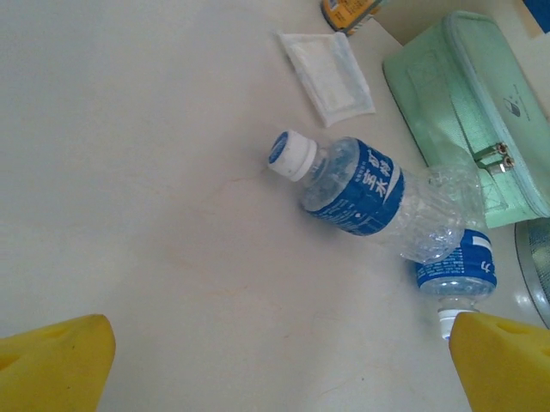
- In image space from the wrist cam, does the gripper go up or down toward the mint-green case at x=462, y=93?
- up
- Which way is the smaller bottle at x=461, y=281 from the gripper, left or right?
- right
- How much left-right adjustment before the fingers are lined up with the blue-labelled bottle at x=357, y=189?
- right 5.1 cm
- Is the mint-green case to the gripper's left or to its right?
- right
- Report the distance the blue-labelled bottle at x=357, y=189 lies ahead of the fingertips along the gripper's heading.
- 13.3 cm
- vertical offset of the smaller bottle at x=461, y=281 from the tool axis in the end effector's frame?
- down 10.3 cm
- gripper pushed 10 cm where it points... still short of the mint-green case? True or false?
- true
